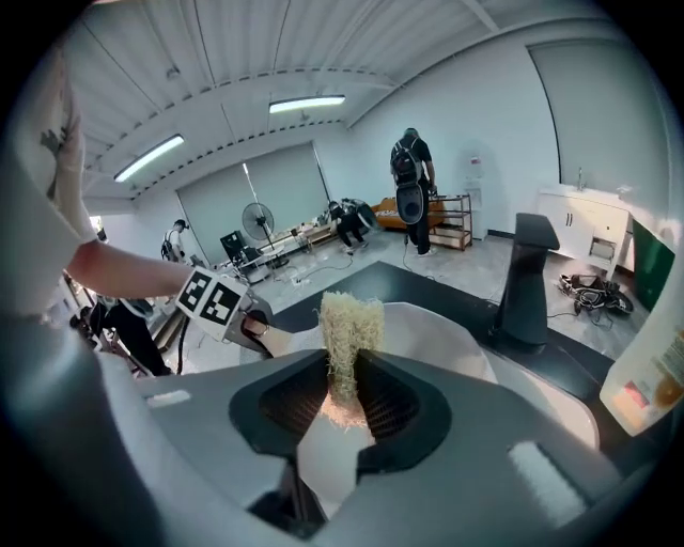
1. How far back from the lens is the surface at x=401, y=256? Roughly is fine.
That's 216cm.
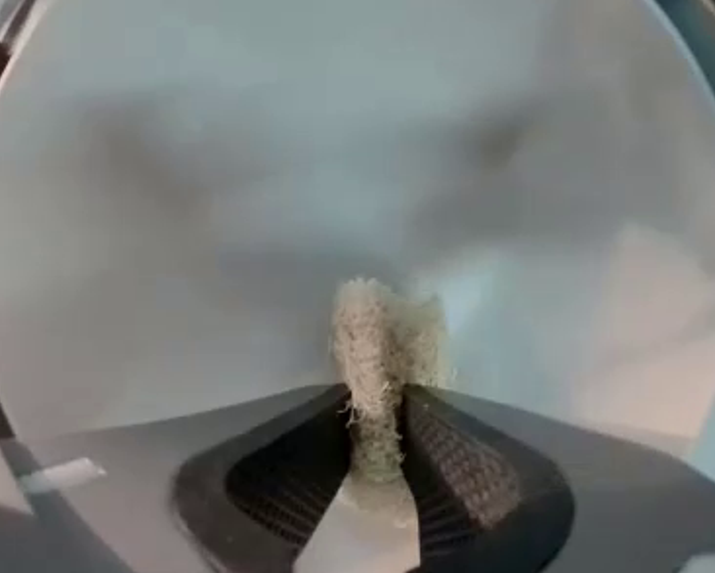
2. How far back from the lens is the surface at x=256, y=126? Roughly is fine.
That's 12cm.
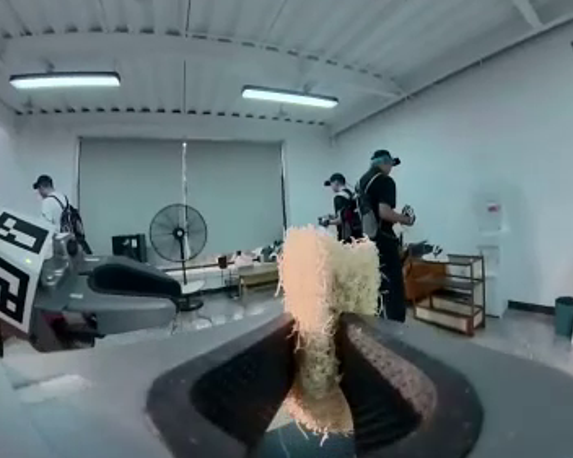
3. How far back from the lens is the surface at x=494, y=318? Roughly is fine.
That's 185cm.
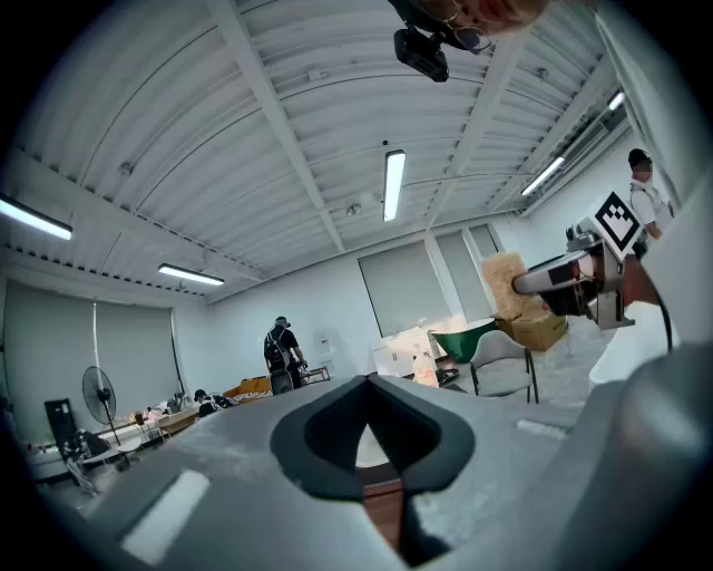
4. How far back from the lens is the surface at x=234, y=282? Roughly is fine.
That's 326cm.
